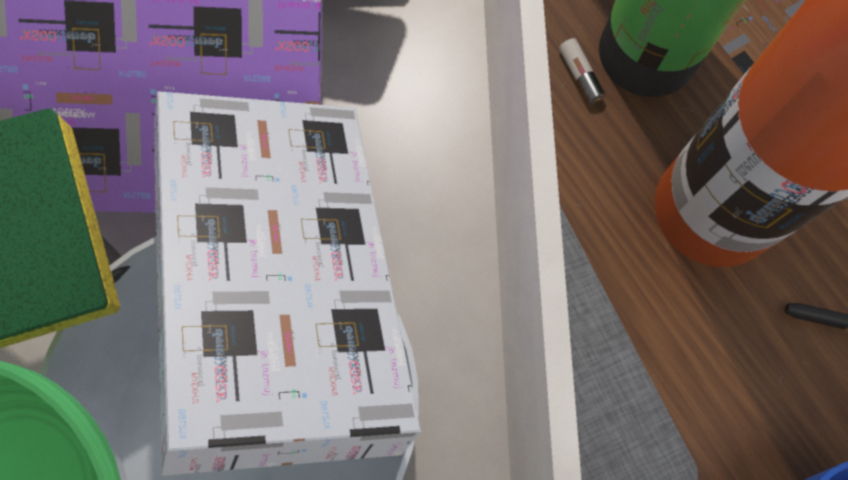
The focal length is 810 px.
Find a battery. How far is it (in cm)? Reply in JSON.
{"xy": [582, 71], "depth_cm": 59.4}
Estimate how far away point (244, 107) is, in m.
0.438
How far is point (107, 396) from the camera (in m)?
0.503
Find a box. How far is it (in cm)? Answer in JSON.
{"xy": [272, 290], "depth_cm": 37.9}
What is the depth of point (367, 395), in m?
0.364
